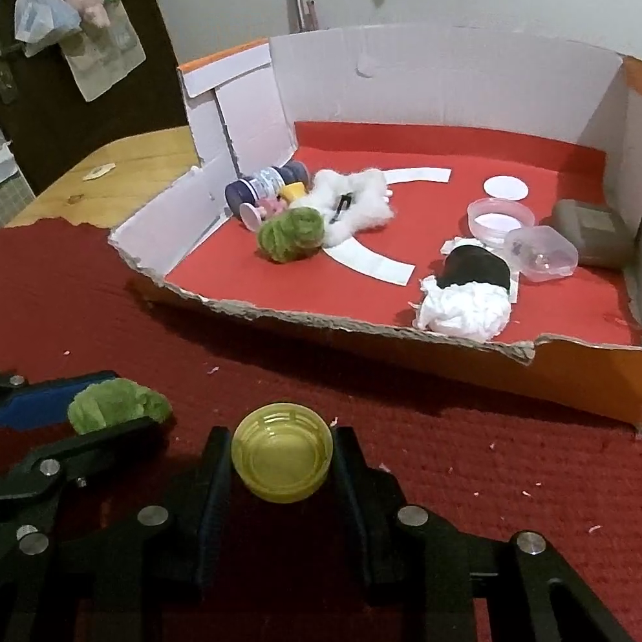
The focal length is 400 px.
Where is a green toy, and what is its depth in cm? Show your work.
Position in the image: (290, 235)
Edge pixels: (258, 245), (324, 224)
Size in pixels = √((324 - 258)² + (245 - 224)²) = 69 px
Actual size ≈ 3.8 cm
Depth = focal length × actual size / size in pixels = 400 × 3.8 / 69 = 22.0 cm
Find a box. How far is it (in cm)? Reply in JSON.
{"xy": [571, 133], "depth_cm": 19.6}
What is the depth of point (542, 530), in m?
0.101
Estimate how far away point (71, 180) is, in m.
0.497
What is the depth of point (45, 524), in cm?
9.2
